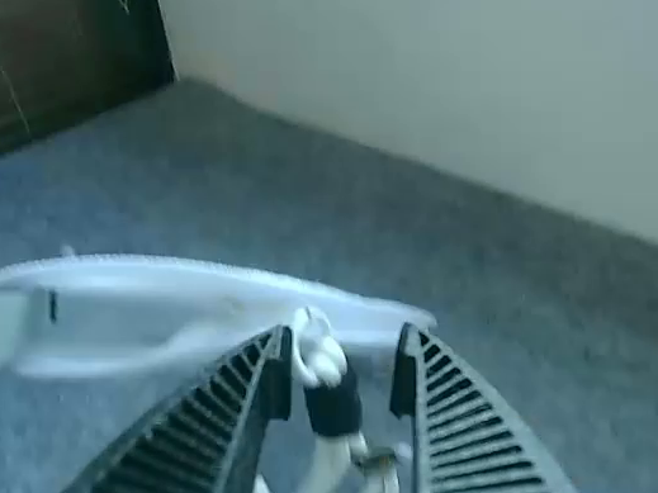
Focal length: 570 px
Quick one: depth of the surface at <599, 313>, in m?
approx. 0.404 meters
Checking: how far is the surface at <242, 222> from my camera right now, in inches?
approx. 19.8 inches
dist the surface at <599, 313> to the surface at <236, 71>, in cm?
approx. 49.3 centimeters
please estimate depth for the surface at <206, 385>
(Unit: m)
approx. 0.105 meters
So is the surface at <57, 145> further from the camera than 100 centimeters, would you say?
nope
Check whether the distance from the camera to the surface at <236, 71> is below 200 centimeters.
yep
